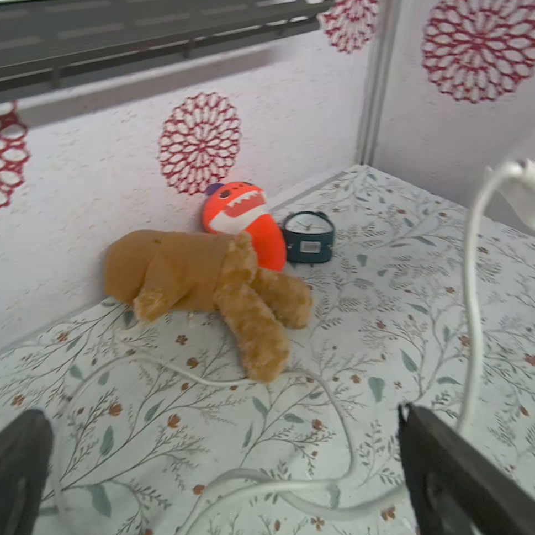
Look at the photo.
The camera depth at the brown plush is 19.5 inches.
To line up with the brown plush, the gripper must shift left.
